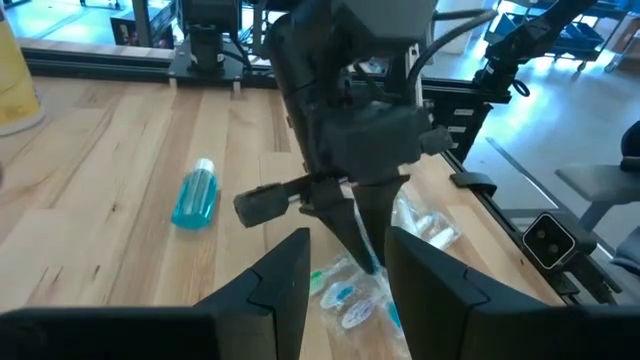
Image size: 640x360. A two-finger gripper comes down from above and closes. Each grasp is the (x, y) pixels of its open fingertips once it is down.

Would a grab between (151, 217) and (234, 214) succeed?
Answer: Yes

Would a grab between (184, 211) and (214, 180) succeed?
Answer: No

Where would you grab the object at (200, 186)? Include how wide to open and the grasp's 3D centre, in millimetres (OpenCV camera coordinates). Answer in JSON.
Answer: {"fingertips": [[172, 194], [227, 195]], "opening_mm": 56, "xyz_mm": [-130, 13, 344]}

